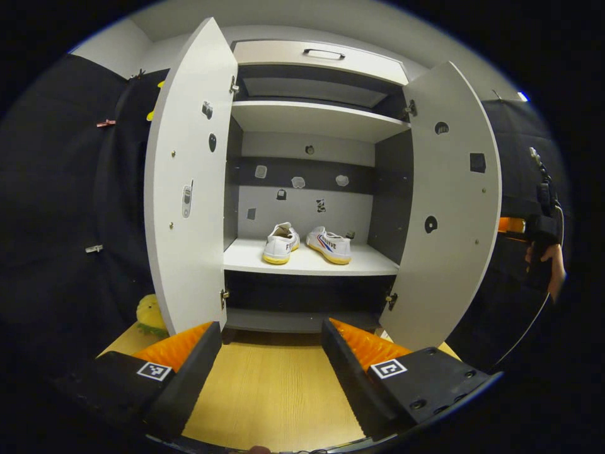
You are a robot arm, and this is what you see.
What is the distance between the camera and pixel (387,251)? 572 mm.
By how much does the camera's distance to pixel (282,176) exceed its distance to pixel (194,177)? 419 mm.
Camera-to-pixel (430,237) range? 367 mm.
What's the distance to pixel (110,261) from the camera position? 627 mm.
What's the camera depth reading for pixel (360,91)? 510 mm.
Between pixel (282,176) and pixel (133,333), how far is it? 811 mm.
Can you tell how far pixel (133,333) is from the camera? 388 mm.
dist pixel (194,177) to pixel (110,261)? 891 mm.
